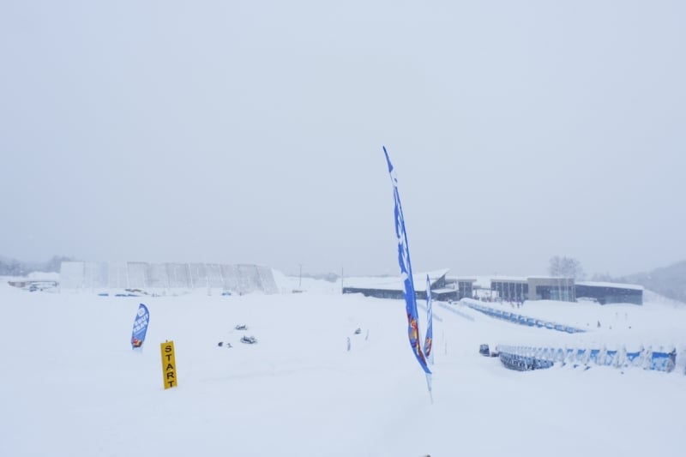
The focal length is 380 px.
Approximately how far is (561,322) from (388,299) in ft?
104

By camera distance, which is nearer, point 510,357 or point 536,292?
point 510,357

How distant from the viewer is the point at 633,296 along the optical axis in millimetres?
67562

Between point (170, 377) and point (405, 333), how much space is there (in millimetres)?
27748

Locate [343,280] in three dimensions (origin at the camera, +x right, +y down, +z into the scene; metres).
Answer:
(0.09, 11.08, 79.69)

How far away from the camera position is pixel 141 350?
831 inches

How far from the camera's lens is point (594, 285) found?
235 feet

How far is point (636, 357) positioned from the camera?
32.5ft

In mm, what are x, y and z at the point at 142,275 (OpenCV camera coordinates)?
(-32346, 7619, 60750)

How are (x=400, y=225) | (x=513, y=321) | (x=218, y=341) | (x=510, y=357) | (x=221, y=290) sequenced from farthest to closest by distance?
(x=221, y=290) > (x=513, y=321) > (x=218, y=341) > (x=510, y=357) > (x=400, y=225)

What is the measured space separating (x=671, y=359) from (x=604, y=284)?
247 ft

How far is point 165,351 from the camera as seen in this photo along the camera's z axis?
1282 centimetres

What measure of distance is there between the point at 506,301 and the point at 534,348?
2261 inches

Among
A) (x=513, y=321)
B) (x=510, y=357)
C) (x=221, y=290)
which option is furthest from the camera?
(x=221, y=290)

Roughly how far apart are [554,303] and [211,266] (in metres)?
59.6

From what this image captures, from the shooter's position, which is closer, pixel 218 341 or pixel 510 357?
pixel 510 357

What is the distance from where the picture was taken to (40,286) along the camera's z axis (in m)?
68.3

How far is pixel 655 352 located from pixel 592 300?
74.7 meters

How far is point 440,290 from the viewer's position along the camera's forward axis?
74.8 m

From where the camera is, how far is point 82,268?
5881 cm

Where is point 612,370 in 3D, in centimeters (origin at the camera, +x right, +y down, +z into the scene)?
(737, 389, 1027)

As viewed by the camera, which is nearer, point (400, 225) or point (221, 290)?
point (400, 225)

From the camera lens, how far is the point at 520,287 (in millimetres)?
74812
